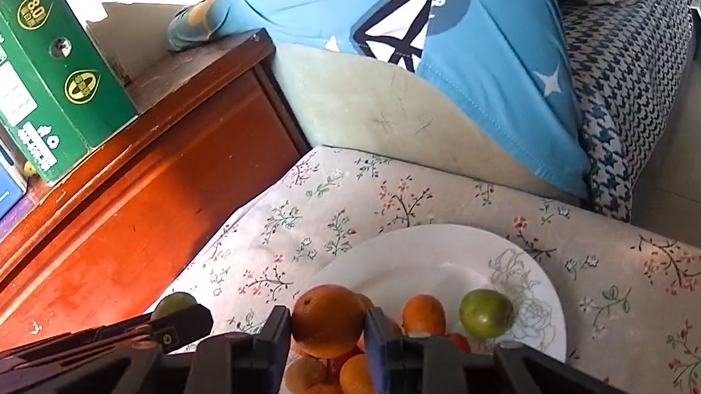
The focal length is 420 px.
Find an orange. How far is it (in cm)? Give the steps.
Position in the image: (329, 316)
Opposite edges: (328, 284), (328, 358)
Size in the image = 358 - 284 = 74 px
Physical size ≈ 2.5 cm
Distance = focal length × physical size / size in the image = 420 × 2.5 / 74 = 14.2 cm
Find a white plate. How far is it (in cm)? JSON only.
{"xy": [445, 262], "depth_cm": 29.1}
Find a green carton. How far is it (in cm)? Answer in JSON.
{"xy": [23, 47], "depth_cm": 27.8}
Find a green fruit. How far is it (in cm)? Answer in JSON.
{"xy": [486, 313], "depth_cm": 22.2}
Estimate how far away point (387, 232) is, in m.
0.349
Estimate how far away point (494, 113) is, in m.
0.271
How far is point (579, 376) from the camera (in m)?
0.069
